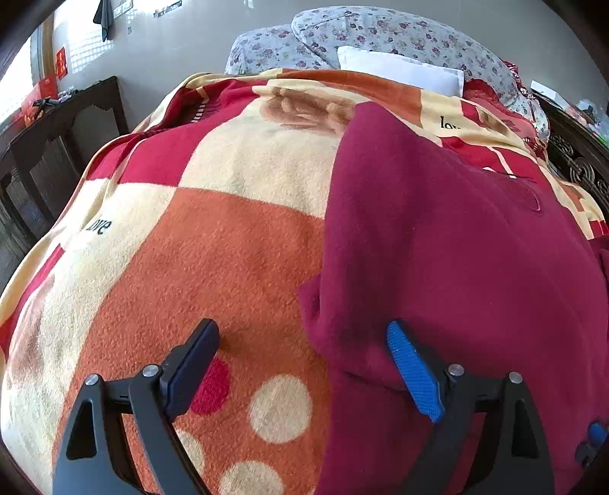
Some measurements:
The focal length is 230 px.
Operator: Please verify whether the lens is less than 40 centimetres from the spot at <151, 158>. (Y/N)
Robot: Y
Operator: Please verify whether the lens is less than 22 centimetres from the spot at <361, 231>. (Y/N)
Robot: Y
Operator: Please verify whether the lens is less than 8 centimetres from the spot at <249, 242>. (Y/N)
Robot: N
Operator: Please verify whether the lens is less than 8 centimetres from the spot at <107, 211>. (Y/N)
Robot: N
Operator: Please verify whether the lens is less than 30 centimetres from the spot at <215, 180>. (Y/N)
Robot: Y
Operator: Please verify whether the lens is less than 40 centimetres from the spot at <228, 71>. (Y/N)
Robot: N
